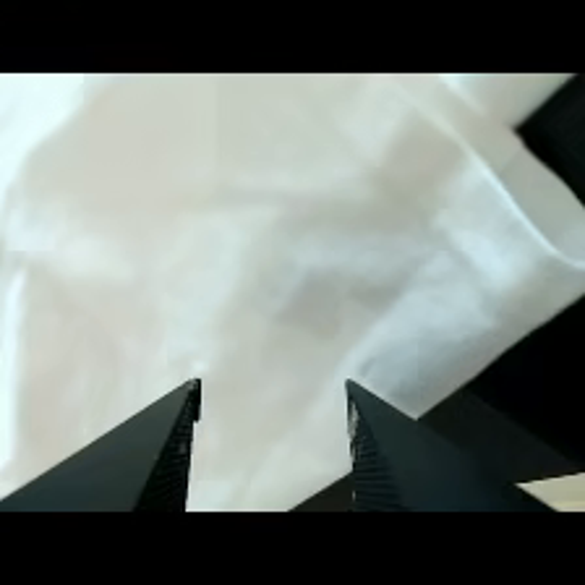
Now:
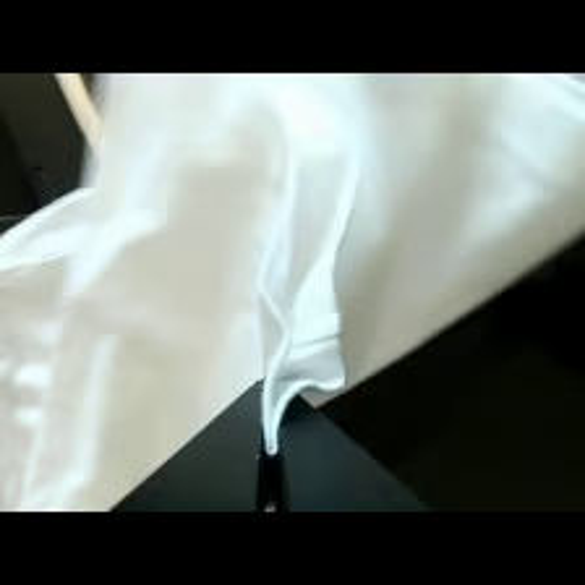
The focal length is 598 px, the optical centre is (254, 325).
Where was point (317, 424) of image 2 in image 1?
on the gripper
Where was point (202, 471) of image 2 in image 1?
on the gripper
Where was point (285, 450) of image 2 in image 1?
on the gripper
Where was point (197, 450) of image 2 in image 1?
on the gripper
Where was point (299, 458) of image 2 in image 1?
on the gripper
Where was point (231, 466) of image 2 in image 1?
on the gripper
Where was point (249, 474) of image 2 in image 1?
on the gripper
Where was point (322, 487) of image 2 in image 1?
on the gripper
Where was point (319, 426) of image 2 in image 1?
on the gripper
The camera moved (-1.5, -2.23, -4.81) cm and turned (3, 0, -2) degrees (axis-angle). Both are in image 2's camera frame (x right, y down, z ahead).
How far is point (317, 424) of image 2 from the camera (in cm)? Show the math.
In image 1: it moves with the camera, so can't triangulate
Estimated depth: about 13.2 cm
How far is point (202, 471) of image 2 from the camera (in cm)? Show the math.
In image 1: it moves with the camera, so can't triangulate
Estimated depth: about 11.1 cm
